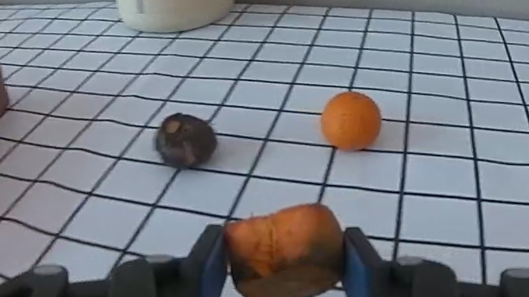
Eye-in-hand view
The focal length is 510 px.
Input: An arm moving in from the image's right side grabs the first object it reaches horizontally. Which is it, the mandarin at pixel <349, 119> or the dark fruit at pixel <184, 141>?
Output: the mandarin
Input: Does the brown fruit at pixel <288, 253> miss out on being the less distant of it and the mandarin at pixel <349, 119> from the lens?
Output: no
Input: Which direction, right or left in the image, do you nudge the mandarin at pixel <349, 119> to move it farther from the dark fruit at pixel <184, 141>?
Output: right
